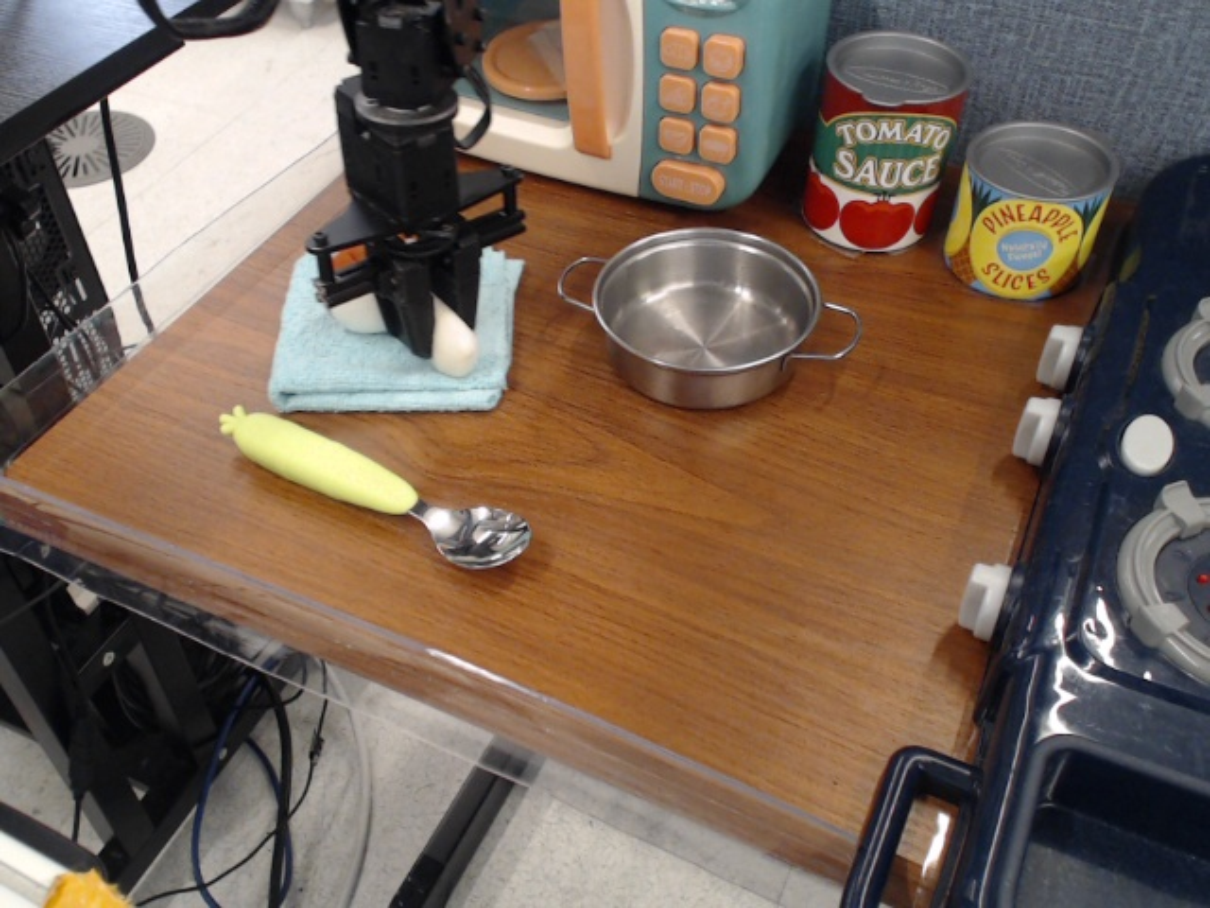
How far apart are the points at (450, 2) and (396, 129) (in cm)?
5.1
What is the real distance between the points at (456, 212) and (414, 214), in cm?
3.3
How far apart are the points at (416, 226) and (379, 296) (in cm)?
4.5
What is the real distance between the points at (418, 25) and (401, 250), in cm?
9.2
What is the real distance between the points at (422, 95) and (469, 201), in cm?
5.6
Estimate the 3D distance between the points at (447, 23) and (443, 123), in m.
0.04
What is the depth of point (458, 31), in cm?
42.5
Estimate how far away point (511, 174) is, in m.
0.50
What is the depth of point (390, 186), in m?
0.46
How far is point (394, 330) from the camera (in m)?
0.51
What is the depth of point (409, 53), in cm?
42.3
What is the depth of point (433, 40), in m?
0.42
